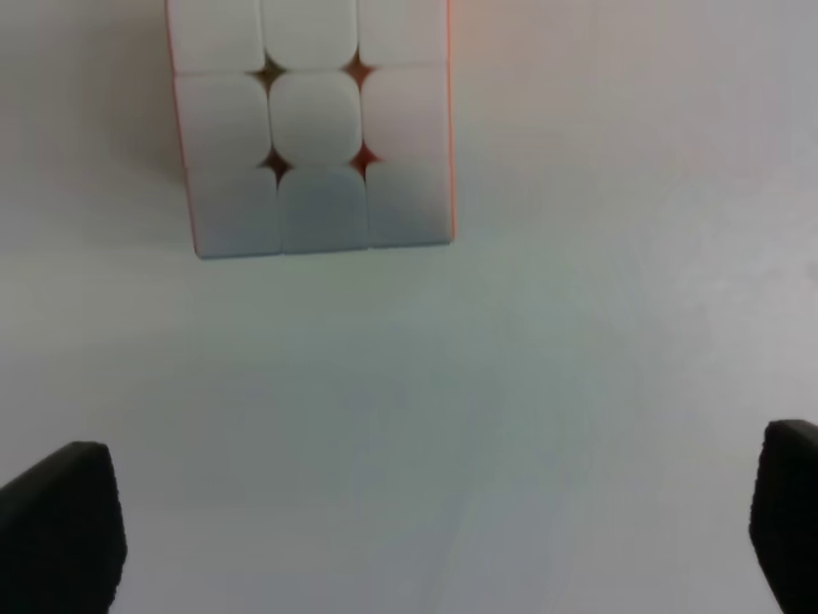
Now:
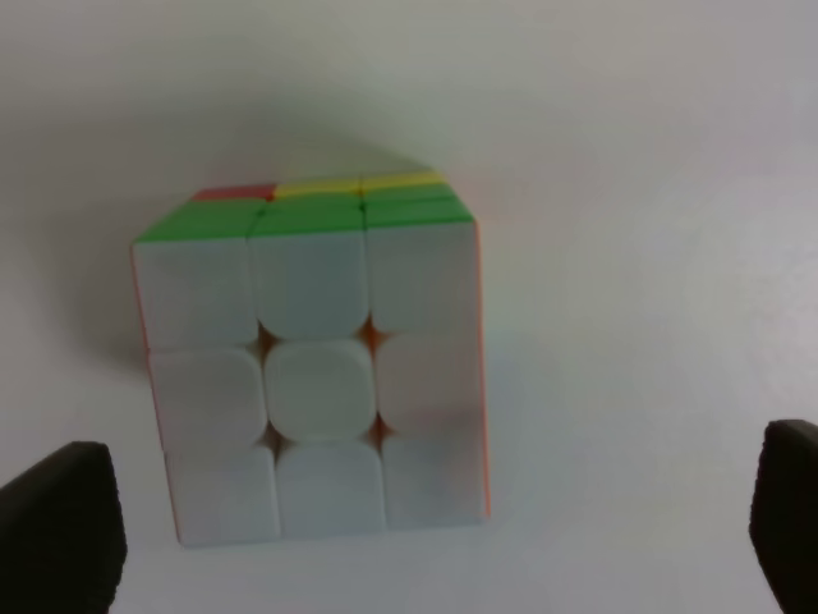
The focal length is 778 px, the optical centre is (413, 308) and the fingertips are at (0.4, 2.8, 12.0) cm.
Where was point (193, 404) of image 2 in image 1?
[211, 126]
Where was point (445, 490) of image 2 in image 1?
[417, 211]
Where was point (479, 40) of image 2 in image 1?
out of view
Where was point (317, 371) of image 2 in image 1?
[313, 100]
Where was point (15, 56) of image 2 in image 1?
out of view
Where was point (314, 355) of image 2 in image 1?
[311, 85]
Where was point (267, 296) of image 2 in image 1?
[274, 24]
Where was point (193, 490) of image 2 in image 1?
[210, 205]
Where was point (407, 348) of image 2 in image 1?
[387, 82]
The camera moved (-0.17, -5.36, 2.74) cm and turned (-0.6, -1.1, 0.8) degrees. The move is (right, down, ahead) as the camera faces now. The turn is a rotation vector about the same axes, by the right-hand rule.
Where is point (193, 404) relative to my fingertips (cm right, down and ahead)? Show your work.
Match in image 1: (211, 126)
Lens distortion: small
Corrected for the turn = (211, 126) rotated by (0.6, 1.1, -0.8) degrees = (224, 121)
Shift in y = 121 - 404 = -283 px
Pixels from centre = 121 - 308 = -187 px
Depth = (focal length * move down - pixels from centre * move ahead) / shift = (778 * (-5.36) - (-187) * 2.74) / (-283) = (-4170.08 - (-512.38)) / (-283) = -3657.7 / (-283) = 12.9 cm
Right of the camera = (x - centre x) * depth / focal length = (193 - 413) * 12.9 / 778 = -3.6 cm
Down from the camera = (y - centre y) * depth / focal length = (404 - 308) * 12.9 / 778 = 1.6 cm
From the fingertips = (right, down, depth) - fingertips = (-3.6, 1.6, 12.9) - (0.4, 2.8, 12.0) = (-4.0, -1.2, 0.9) cm
Would closing now pinch that exact spot? maybe
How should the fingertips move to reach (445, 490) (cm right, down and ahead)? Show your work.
Match in image 1: (417, 211)
Lens distortion: small
Corrected for the turn = (417, 211) rotated by (0.6, 1.1, -0.8) degrees = (431, 203)
Shift in y = 203 - 490 = -287 px
Pixels from centre = 203 - 308 = -105 px
Depth = (focal length * move down - pixels from centre * move ahead) / shift = (778 * (-5.36) - (-105) * 2.74) / (-287) = (-4170.08 - (-287.7)) / (-287) = -3882.38 / (-287) = 13.5 cm
Right of the camera = (x - centre x) * depth / focal length = (445 - 413) * 13.5 / 778 = 0.6 cm
Down from the camera = (y - centre y) * depth / focal length = (490 - 308) * 13.5 / 778 = 3.2 cm
From the fingertips = (right, down, depth) - fingertips = (0.6, 3.2, 13.5) - (0.4, 2.8, 12.0) = (0.2, 0.4, 1.5) cm
Would closing now pinch that exact spot? maybe
